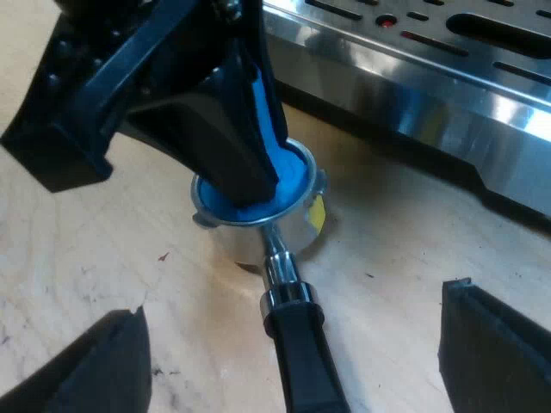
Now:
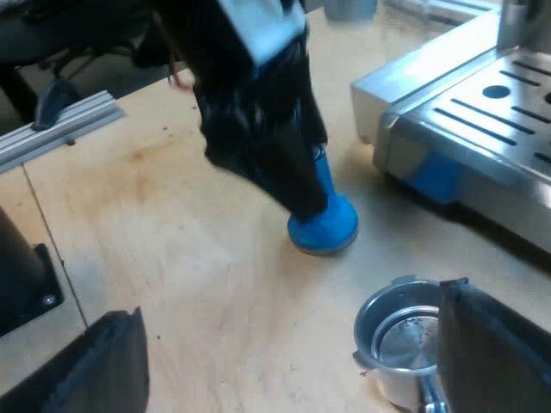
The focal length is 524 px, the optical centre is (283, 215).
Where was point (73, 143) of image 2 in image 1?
out of view
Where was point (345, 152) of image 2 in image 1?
hidden
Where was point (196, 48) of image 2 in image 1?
moved
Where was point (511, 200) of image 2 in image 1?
[288, 57]
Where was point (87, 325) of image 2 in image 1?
out of view
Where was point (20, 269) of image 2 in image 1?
out of view
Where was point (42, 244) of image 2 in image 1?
out of view
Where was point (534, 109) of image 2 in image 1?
out of view
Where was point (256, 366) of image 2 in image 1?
[42, 278]
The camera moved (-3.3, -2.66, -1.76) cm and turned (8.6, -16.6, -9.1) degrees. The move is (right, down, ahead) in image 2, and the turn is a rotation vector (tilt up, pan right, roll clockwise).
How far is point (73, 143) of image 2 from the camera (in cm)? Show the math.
Same point in image 1: out of view, so can't triangulate
Depth by eye ~ 56.2 cm
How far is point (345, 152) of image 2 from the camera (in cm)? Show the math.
Same point in image 1: hidden, so can't triangulate
Depth by eye ~ 44.6 cm
